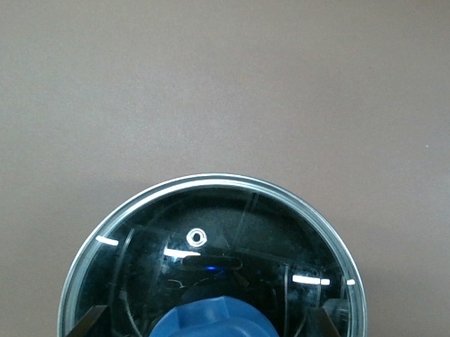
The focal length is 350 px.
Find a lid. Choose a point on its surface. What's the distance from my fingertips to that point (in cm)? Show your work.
Where the fingertips would meet: at (209, 315), depth ≈ 16.4 cm
Lid: at (196, 238), depth ≈ 19.6 cm
Forward = object depth − fingertip depth = 19.6 − 16.4 = 3.2 cm
Right of the fingertips ≈ -1.0 cm
Down from the fingertips ≈ -3.2 cm
Distance = √(forward² + right² + down²) = √(3.2² + (-1.0)² + (-3.2)²) = 4.6 cm
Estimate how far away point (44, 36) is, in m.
0.278
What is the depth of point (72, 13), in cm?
27.9
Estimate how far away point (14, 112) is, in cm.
27.6
